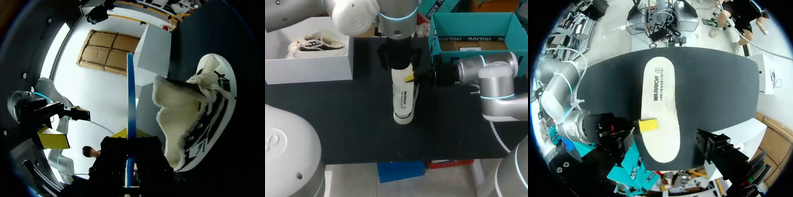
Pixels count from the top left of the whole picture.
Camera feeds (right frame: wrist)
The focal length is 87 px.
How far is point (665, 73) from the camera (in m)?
0.178
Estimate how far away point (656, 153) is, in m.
0.178
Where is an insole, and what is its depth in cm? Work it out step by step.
Position in the image: (659, 110)
Opposite edges: (640, 111), (676, 108)
Apparent span = √((676 - 640)² + (111 - 108)²) = 36 px
True span ≈ 7.4 cm
Depth = focal length · true span / apparent span = 87 · 7.4 / 36 = 17.9 cm
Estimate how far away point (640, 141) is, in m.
0.381
